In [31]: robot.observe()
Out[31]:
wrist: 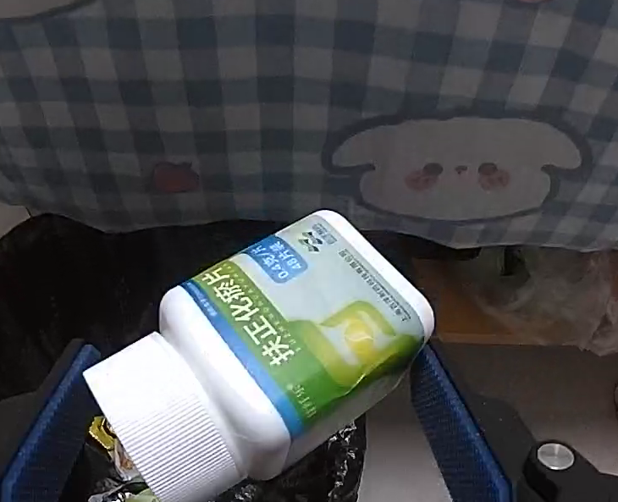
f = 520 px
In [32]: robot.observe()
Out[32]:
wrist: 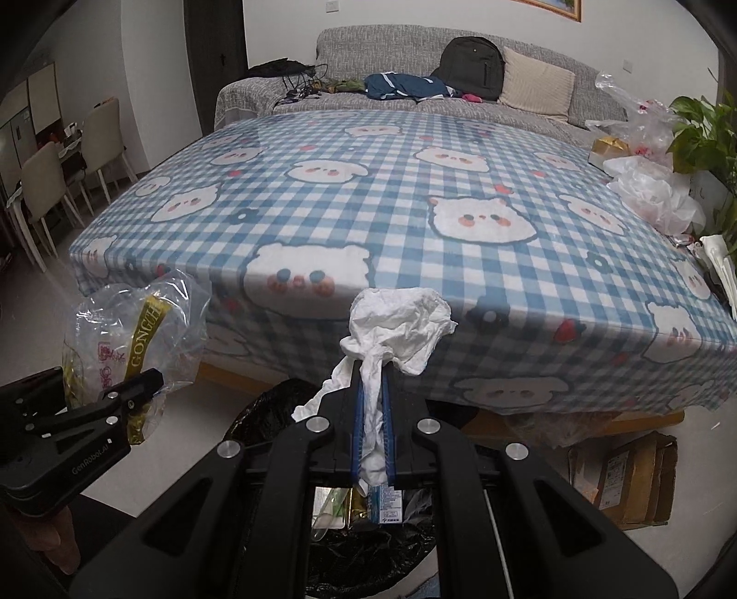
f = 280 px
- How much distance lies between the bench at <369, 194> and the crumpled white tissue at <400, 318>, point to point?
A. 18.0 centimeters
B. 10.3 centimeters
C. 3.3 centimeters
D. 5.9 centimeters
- A. 18.0 centimeters
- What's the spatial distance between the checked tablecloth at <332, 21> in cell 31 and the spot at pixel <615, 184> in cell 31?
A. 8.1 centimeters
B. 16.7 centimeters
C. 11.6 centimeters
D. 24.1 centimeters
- B. 16.7 centimeters
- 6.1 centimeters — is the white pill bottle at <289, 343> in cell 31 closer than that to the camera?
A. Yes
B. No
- B. No
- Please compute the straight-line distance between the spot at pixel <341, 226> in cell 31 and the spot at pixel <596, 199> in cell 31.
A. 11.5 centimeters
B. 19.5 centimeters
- B. 19.5 centimeters
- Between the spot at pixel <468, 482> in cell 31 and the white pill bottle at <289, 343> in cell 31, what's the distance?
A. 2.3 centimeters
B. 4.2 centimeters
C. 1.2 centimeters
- B. 4.2 centimeters
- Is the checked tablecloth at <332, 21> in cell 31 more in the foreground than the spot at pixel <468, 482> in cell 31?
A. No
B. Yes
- A. No
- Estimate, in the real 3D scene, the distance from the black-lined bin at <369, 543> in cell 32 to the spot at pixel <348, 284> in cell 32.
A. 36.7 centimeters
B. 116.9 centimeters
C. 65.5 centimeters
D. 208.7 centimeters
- A. 36.7 centimeters
